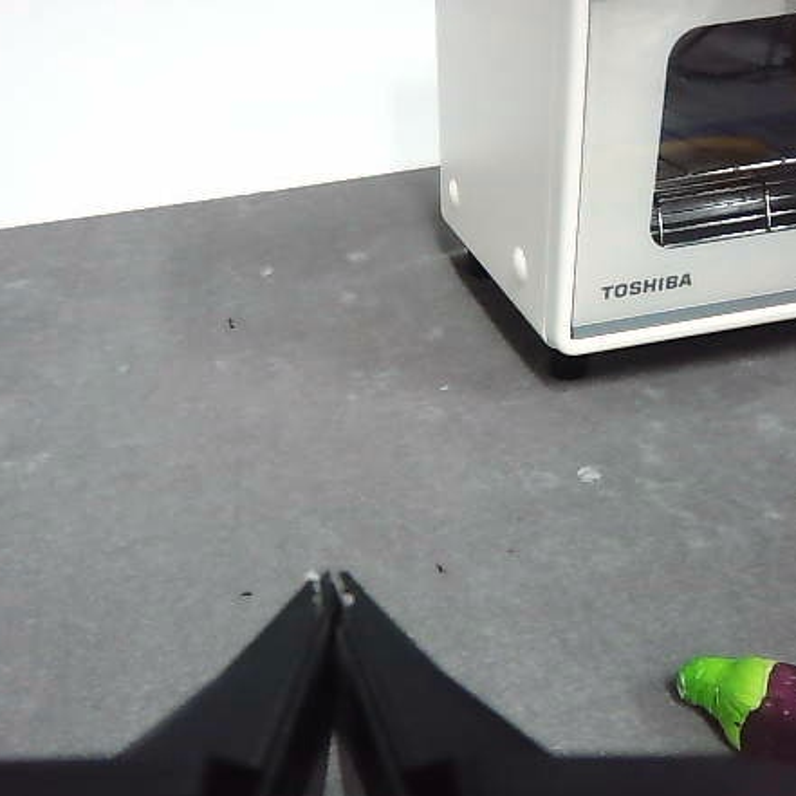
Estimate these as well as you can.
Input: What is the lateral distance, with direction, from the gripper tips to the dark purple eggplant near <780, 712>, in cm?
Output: 11.7 cm right
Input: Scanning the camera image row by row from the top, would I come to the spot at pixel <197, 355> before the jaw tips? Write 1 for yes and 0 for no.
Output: 1
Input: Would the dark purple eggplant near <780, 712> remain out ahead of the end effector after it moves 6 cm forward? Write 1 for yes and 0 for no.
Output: 1
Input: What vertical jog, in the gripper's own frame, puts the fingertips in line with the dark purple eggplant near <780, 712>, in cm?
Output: 7.3 cm down
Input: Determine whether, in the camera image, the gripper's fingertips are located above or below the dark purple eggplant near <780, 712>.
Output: above
